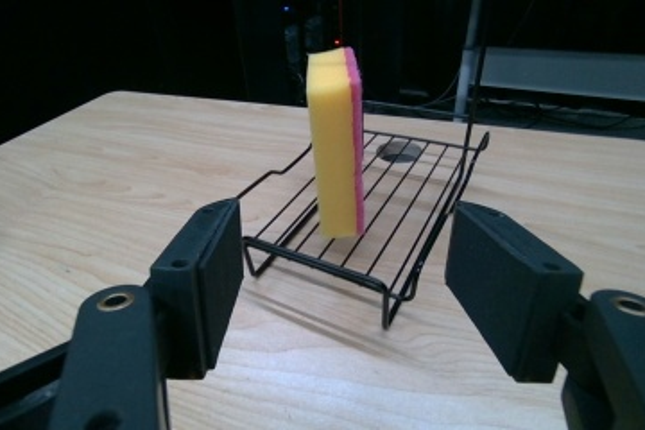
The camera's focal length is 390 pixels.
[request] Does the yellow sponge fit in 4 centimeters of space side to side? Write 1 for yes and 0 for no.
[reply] 1
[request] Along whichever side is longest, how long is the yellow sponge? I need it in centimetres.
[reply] ~12.3 centimeters
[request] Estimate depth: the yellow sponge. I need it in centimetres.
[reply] ~22.8 centimeters
